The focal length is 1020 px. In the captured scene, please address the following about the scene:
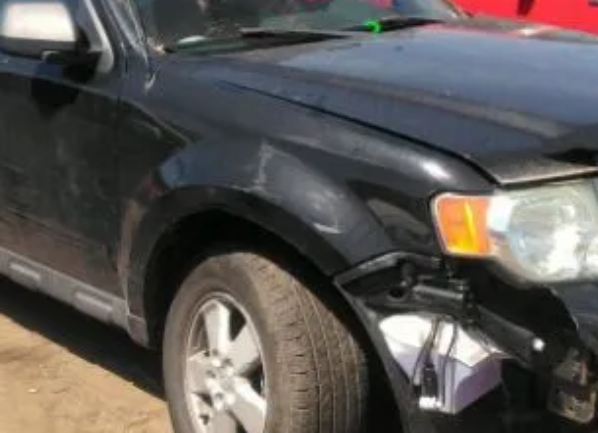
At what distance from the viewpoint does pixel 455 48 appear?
323cm

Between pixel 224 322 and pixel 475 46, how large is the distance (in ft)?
3.99

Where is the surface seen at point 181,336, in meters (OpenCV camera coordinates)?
(-0.35, 0.36, 3.03)

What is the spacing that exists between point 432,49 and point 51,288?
156 cm

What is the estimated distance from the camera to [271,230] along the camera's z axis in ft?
8.62

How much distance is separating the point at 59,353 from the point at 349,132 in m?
2.06

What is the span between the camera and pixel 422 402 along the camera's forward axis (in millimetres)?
2387

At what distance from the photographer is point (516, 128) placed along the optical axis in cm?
247

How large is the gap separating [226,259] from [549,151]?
942 millimetres

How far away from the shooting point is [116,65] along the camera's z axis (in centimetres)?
313

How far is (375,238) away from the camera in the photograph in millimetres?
2443

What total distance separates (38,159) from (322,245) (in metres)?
1.36

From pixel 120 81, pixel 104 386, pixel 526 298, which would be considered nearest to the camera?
pixel 526 298

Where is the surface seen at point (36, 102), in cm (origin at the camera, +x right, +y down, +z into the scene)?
(-88, -38, 340)

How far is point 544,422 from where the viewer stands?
243 cm

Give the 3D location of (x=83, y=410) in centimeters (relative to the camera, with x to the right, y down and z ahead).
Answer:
(-77, 70, 367)

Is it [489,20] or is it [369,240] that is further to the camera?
[489,20]

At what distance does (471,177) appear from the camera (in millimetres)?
2361

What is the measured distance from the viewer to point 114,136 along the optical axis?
3127 millimetres

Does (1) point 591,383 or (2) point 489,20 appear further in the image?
(2) point 489,20

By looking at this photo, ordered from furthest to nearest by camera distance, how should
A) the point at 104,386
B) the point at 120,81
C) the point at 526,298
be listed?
the point at 104,386 → the point at 120,81 → the point at 526,298

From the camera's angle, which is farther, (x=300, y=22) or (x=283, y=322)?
(x=300, y=22)

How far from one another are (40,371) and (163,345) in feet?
3.38
